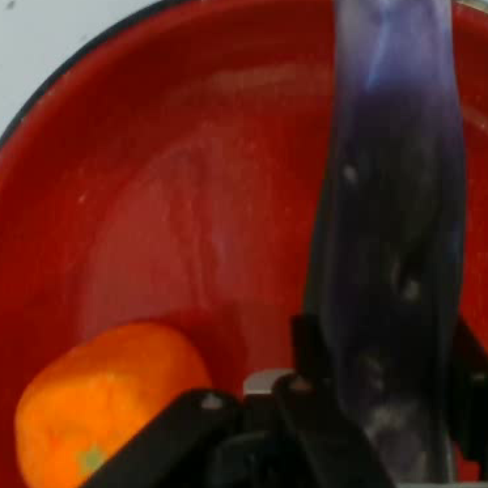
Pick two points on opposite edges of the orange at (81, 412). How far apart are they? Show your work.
Physical span ≈ 6.8 cm
Opposite edges: (17, 463), (182, 333)
Span in the image = √((182 − 17)² + (463 − 333)²) = 210 px
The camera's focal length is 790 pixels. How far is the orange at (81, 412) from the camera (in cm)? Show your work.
Depth = focal length × physical span ÷ span in the image = 790 × 6.8 ÷ 210 = 25.6 cm
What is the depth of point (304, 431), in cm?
11.7
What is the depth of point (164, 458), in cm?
11.8
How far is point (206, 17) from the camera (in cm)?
24.6
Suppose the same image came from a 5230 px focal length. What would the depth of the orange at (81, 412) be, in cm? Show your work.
Depth = focal length × physical span ÷ span in the image = 5230 × 6.8 ÷ 210 = 169.4 cm
